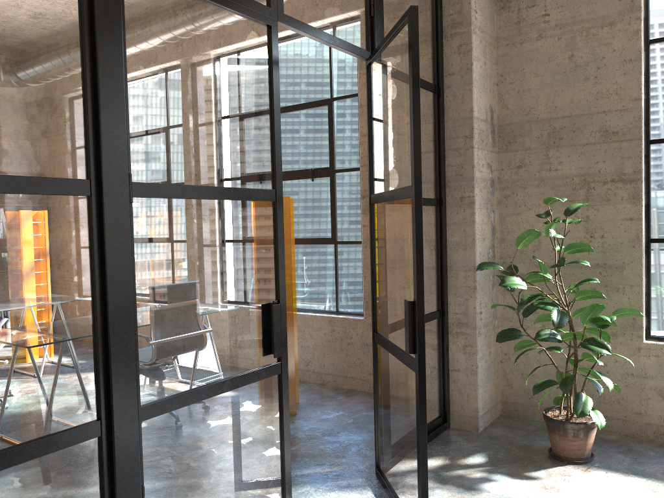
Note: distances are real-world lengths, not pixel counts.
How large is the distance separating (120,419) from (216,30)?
1.46 metres

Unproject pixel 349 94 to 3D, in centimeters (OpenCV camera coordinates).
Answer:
(15, -132, 492)

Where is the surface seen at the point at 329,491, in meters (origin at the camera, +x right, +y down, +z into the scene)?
(-0.02, 1.29, 3.06)

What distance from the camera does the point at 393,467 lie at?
2.90m

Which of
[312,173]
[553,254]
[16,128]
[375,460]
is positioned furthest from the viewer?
[312,173]

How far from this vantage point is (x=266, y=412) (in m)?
2.47

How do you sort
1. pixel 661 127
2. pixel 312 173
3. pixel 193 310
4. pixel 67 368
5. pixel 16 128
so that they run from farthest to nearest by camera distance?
pixel 312 173 > pixel 661 127 > pixel 193 310 > pixel 67 368 > pixel 16 128

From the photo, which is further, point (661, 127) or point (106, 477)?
point (661, 127)

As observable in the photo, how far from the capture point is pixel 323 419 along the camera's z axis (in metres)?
4.19

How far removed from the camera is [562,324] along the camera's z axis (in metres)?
3.25

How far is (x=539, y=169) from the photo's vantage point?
3.97m

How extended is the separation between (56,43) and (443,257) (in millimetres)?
2774

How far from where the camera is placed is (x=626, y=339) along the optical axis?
12.2ft

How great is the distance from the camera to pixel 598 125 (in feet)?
12.3

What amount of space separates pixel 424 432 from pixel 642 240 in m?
2.14

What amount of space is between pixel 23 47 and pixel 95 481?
1319mm

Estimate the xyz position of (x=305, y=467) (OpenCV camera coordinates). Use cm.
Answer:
(-15, 128, 337)

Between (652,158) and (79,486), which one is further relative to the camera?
(652,158)

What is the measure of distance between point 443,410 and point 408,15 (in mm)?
2615

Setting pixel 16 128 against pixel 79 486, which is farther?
pixel 79 486

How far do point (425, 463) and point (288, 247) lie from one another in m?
2.19

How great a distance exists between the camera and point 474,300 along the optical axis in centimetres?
383

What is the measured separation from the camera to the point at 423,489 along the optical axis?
245 cm
